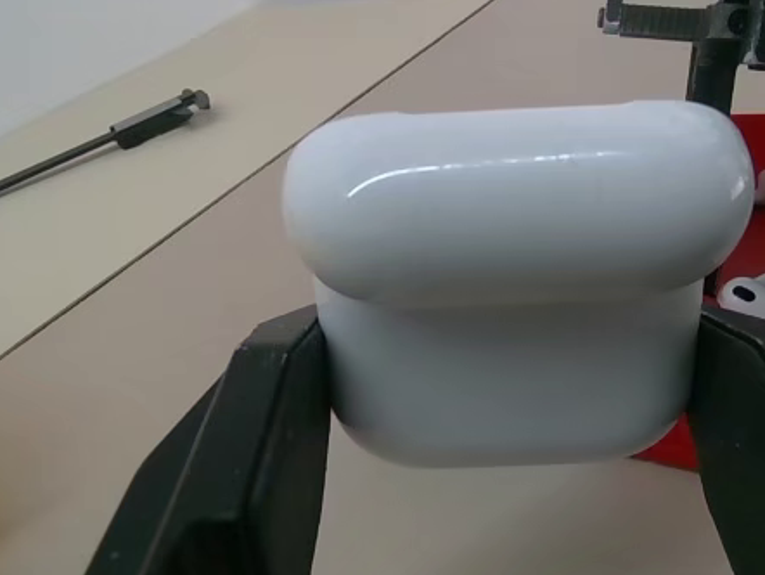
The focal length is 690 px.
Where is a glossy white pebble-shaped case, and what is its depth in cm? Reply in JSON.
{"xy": [511, 262], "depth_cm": 7.3}
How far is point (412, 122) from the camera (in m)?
0.08
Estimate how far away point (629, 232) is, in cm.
7.2
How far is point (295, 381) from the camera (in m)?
0.08
